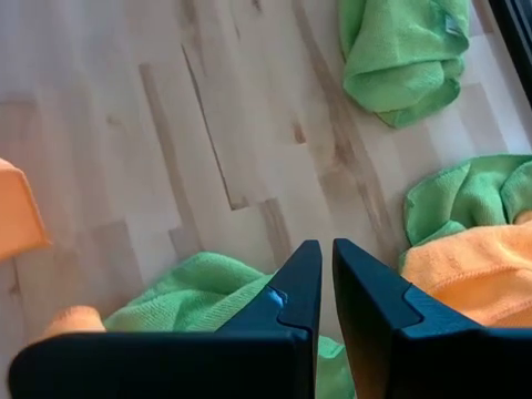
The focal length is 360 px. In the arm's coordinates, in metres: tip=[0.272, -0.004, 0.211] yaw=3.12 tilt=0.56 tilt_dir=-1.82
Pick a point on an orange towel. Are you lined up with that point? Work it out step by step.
Orange towel: at (517, 275)
Spot straight below the gripper: (276, 262)
Gap right in the image ~ 0.186 m
Gap up in the image ~ -0.011 m
Image right, in the arm's axes = (cos(yaw), sin(yaw)) = (cos(3.12), sin(3.12)) = (-1.000, 0.022)
Image up, in the arm's axes = (-sin(yaw), cos(yaw)) = (-0.022, -1.000)
Move = gap right * image right + gap up * image up = 0.186 * (-1.000, 0.022) + (-0.011) * (-0.022, -1.000) = (-0.186, 0.015) m
Goal = tip + move = (0.272, -0.004) + (-0.186, 0.015) = (0.086, 0.011) m
Length of the move = sqrt((-0.186)**2 + 0.015**2) = 0.187 m
Lined up (within 0.02 m)? 0.187 >= 0.02, so no
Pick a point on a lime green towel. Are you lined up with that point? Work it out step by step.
Lime green towel: at (477, 194)
Spot straight below the gripper: (276, 262)
Gap right in the image ~ 0.198 m
Gap up in the image ~ 0.066 m
Image right, in the arm's axes = (cos(yaw), sin(yaw)) = (cos(3.12), sin(3.12)) = (-1.000, 0.022)
Image up, in the arm's axes = (-sin(yaw), cos(yaw)) = (-0.022, -1.000)
Move = gap right * image right + gap up * image up = 0.198 * (-1.000, 0.022) + 0.066 * (-0.022, -1.000) = (-0.199, -0.062) m
Goal = tip + move = (0.272, -0.004) + (-0.199, -0.062) = (0.073, -0.066) m
Length of the move = sqrt((-0.199)**2 + (-0.062)**2) = 0.208 m
Lined up (within 0.02 m)? 0.208 >= 0.02, so no
